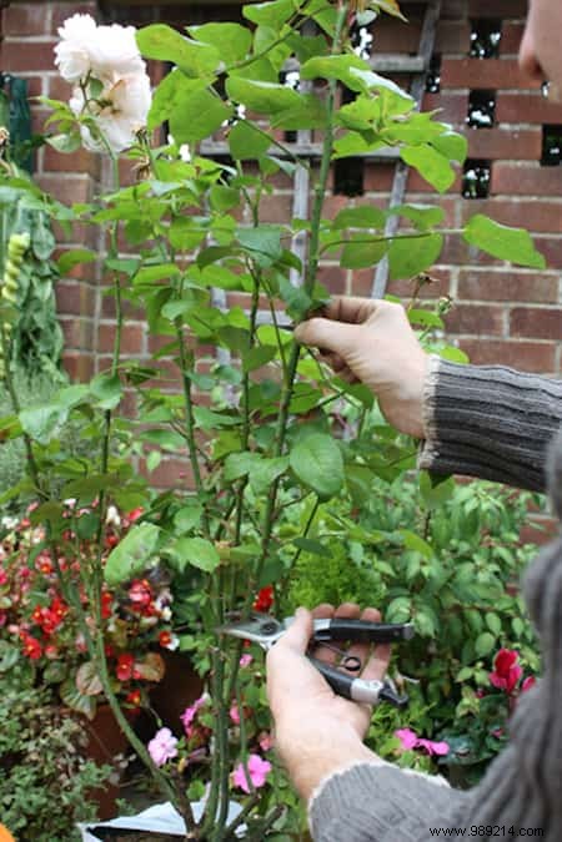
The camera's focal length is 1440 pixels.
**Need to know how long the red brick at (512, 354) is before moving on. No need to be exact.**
about 0.2 m

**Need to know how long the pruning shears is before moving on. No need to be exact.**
about 0.2 m

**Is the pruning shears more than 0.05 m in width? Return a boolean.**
true

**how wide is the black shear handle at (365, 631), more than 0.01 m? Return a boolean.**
true

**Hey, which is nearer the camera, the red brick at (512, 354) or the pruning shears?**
the pruning shears

